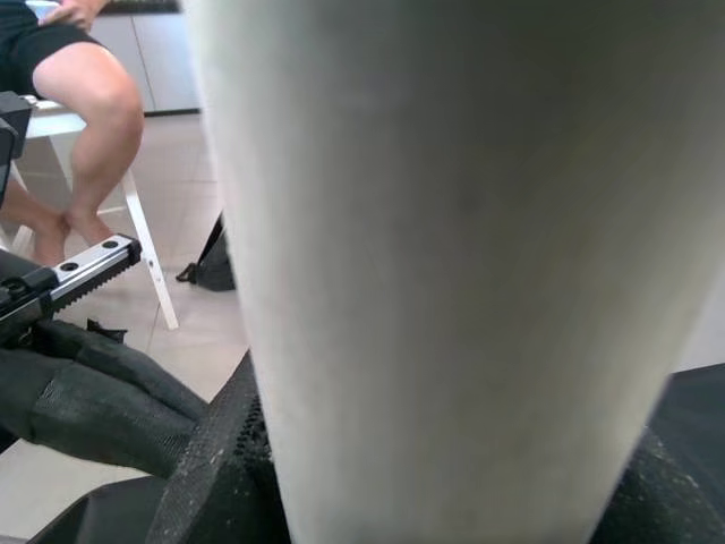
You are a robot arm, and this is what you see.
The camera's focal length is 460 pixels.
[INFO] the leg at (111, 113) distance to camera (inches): 34.7
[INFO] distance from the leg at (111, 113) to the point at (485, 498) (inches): 40.5
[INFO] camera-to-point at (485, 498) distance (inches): 2.4
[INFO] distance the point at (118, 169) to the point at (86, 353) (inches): 36.4
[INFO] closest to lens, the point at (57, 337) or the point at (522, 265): point at (522, 265)
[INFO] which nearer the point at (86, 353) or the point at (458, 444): point at (458, 444)
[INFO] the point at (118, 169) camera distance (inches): 37.4
